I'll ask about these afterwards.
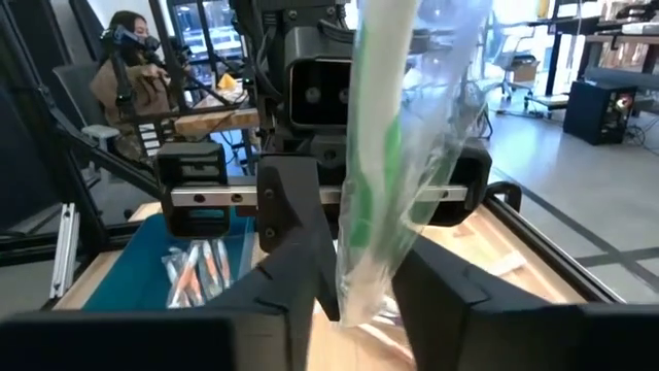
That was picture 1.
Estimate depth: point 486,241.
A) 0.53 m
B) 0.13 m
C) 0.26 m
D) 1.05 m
A)
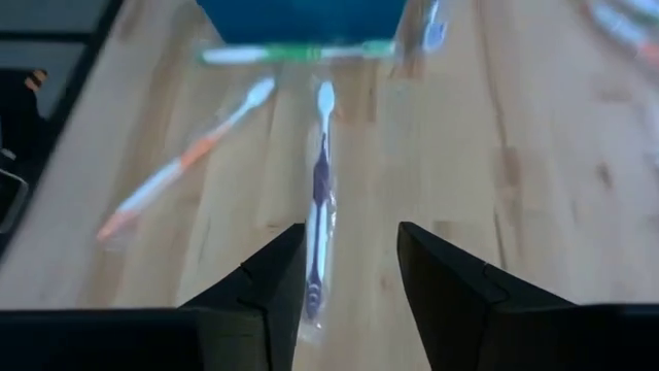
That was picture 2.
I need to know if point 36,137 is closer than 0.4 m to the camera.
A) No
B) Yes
B)
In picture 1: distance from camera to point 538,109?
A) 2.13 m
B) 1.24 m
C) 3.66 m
C)
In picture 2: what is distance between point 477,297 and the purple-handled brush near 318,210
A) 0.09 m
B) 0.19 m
B)
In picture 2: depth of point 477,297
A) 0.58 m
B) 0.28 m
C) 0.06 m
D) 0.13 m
C)
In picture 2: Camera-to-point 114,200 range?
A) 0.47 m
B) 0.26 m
B)
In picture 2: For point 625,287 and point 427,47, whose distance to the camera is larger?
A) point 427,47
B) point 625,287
A)
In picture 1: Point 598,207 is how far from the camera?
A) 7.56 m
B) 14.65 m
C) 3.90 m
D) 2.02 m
D)
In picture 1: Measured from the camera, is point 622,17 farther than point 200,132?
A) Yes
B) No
A)
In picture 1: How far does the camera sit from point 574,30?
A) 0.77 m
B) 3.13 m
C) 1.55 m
B)
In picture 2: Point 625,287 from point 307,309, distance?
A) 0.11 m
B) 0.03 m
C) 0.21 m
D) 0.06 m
C)
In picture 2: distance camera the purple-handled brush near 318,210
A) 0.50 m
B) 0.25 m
B)
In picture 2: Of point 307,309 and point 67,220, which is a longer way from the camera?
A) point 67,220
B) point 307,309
A)
